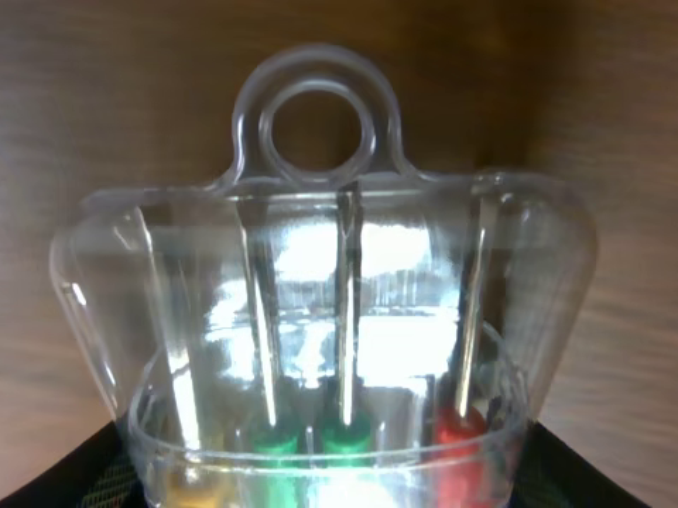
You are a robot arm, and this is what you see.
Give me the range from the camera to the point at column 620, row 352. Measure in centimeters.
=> 9.8
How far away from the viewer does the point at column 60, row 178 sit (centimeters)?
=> 8.3
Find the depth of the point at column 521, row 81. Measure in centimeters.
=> 7.1
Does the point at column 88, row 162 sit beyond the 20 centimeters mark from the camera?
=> no
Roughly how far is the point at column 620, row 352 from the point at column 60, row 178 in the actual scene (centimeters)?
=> 11.7
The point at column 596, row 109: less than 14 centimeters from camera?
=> yes
